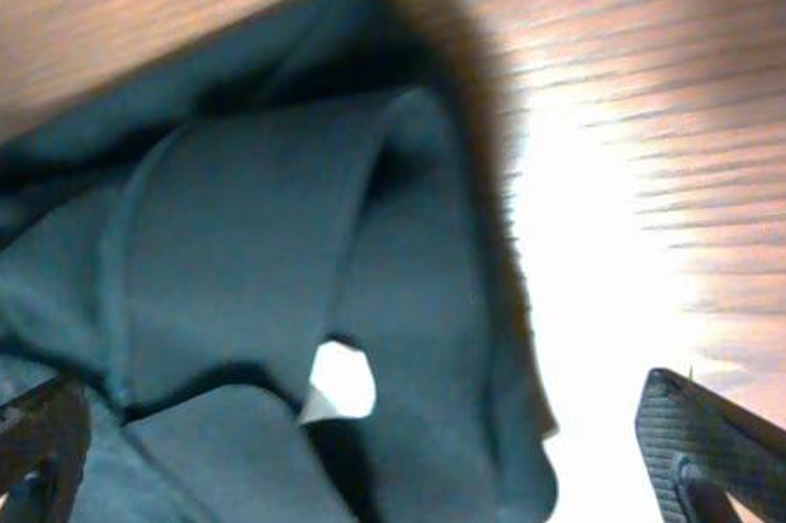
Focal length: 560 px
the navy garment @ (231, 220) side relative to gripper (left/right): Left.
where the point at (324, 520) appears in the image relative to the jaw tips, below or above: Below.
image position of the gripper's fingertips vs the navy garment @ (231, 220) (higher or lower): Lower.
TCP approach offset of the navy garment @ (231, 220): 0.058 meters.
